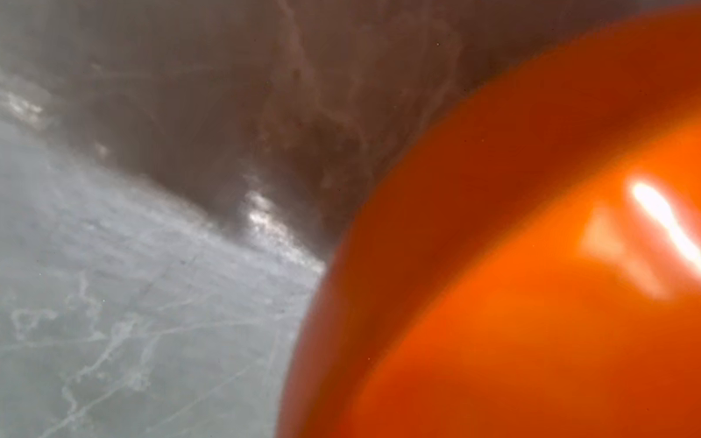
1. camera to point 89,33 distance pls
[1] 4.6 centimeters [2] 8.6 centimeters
2
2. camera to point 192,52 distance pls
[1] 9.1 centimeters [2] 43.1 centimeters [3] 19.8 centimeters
1
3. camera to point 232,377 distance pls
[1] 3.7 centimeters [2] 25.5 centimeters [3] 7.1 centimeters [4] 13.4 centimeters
4
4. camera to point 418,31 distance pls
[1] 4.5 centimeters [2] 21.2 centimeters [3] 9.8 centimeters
3
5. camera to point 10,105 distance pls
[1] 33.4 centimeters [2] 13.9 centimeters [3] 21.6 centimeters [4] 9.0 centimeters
4
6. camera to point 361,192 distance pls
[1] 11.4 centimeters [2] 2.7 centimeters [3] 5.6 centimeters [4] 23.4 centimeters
1
